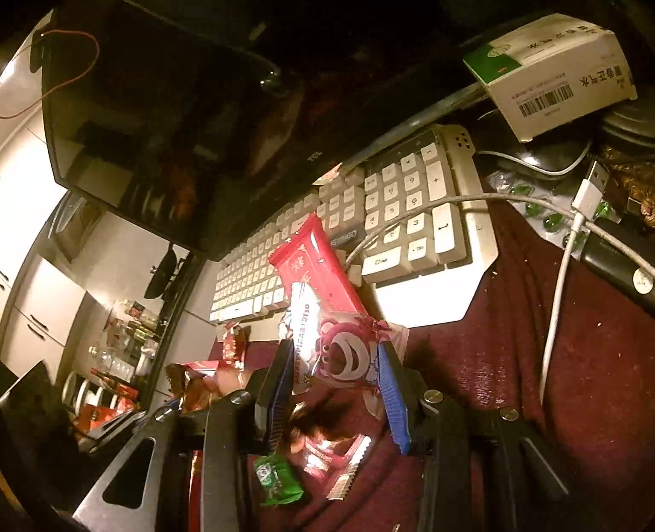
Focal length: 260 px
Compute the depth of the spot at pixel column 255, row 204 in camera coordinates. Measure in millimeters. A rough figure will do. Roughly 335 mm
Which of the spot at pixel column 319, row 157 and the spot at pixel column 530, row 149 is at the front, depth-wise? The spot at pixel column 530, row 149
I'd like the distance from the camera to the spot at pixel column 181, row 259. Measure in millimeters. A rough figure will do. Roughly 1328 mm
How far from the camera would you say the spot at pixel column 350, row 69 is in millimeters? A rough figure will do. Roughly 166 mm
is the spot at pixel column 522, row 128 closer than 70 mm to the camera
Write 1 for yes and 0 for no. 0
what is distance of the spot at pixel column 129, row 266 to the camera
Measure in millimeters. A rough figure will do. Roughly 1282 mm
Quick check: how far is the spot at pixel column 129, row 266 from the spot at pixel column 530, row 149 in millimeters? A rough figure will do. Roughly 1780 mm
